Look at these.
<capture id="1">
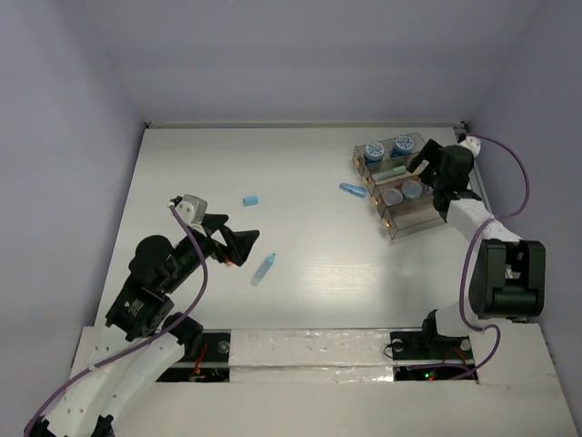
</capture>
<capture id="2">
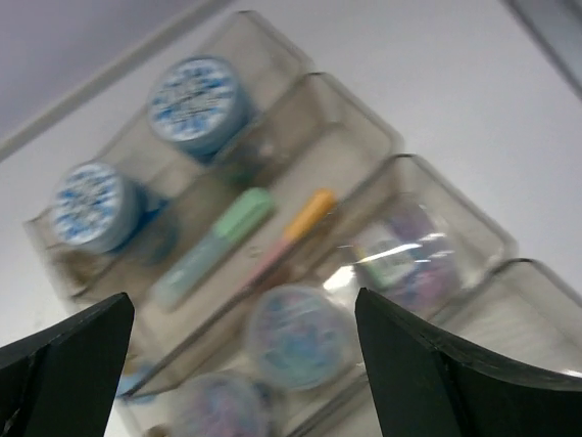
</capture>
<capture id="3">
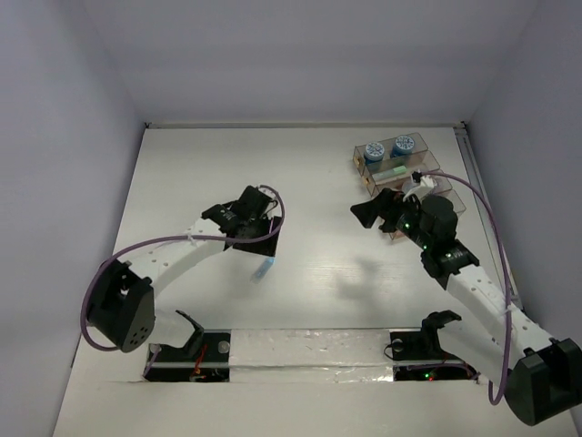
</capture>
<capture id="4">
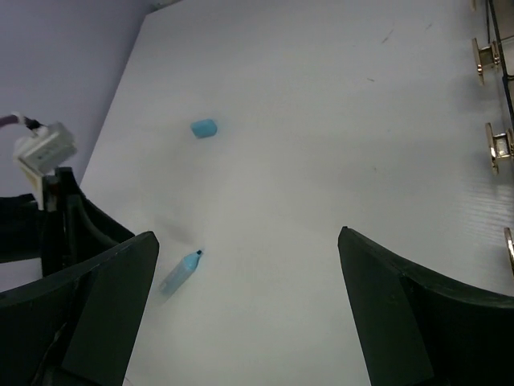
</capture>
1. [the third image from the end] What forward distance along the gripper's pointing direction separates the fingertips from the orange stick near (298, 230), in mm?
102 mm
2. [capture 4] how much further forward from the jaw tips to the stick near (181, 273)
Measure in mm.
115 mm
